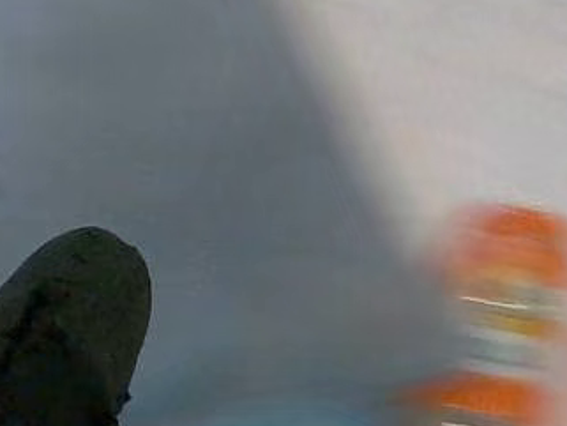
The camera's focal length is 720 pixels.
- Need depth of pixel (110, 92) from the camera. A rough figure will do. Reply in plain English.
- Estimated at 25 centimetres.
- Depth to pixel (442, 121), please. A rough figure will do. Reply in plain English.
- It's roughly 45 centimetres from the lens.
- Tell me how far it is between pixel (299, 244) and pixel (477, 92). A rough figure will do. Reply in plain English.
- Just about 28 centimetres.
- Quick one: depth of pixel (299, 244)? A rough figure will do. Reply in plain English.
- 24 centimetres.
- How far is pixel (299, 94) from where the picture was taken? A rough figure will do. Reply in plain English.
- Depth: 27 centimetres.
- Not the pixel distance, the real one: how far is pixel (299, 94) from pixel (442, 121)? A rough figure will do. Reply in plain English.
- 21 centimetres or so.
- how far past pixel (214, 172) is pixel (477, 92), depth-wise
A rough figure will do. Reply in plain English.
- Close to 23 centimetres.
